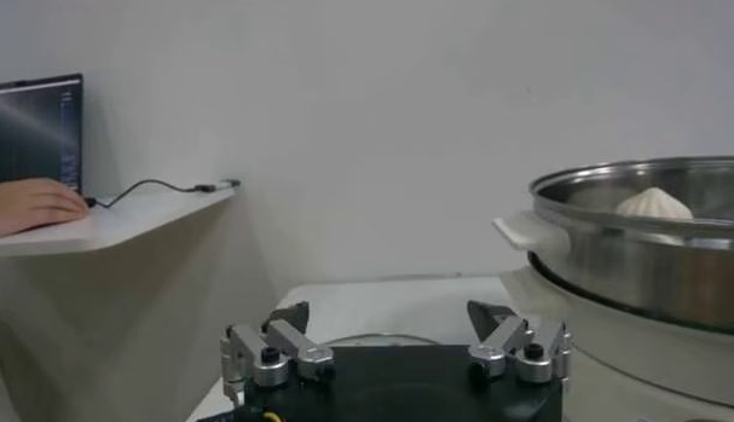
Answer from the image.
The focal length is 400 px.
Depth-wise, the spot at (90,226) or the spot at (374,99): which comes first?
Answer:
the spot at (90,226)
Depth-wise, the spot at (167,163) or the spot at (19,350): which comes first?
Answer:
the spot at (167,163)
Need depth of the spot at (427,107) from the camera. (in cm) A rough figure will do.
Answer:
68 cm
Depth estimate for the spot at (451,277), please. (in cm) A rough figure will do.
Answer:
73 cm
